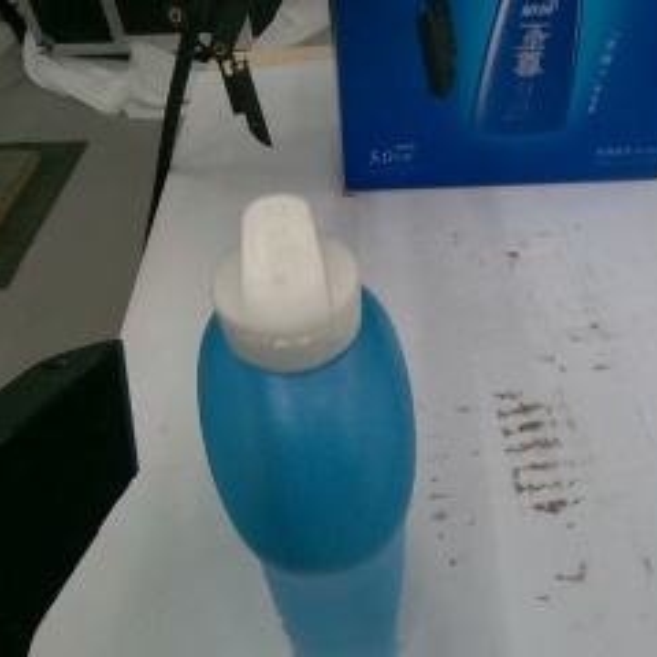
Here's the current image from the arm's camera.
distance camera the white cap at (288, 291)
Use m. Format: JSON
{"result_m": 0.122}
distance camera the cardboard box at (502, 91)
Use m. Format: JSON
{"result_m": 0.400}
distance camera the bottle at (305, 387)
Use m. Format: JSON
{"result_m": 0.131}
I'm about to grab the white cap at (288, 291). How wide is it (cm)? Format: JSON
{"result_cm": 3.1}
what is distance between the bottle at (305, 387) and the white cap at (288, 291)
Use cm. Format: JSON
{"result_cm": 2.2}
